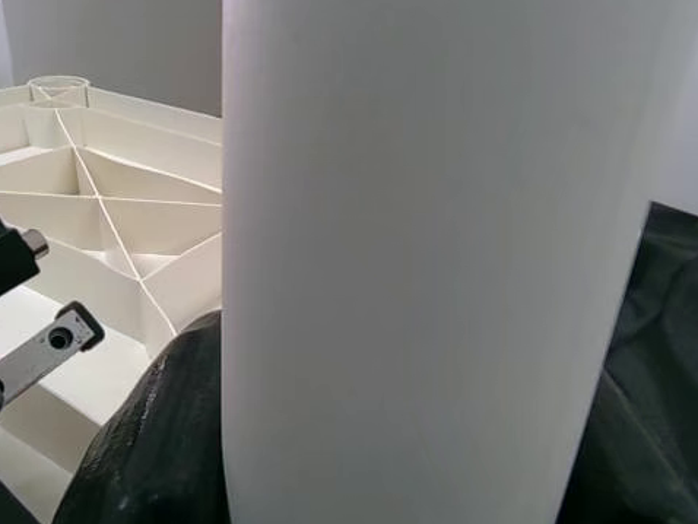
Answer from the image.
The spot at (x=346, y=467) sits 5 centimeters from the camera.
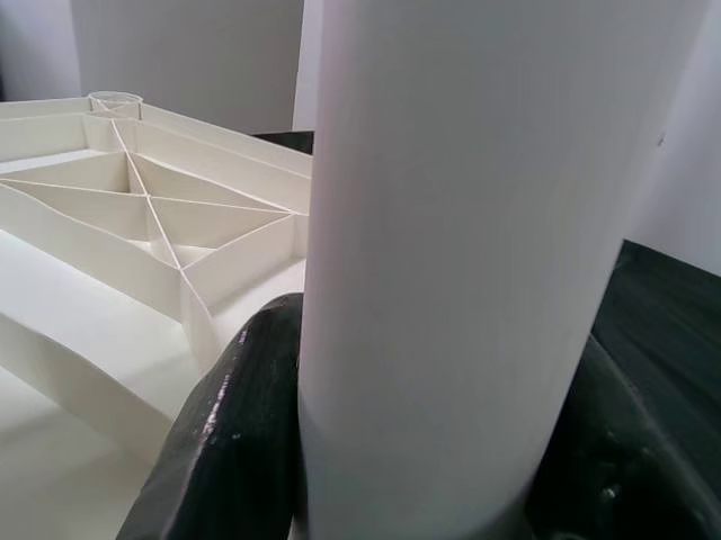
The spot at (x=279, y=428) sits 6 centimeters from the camera.
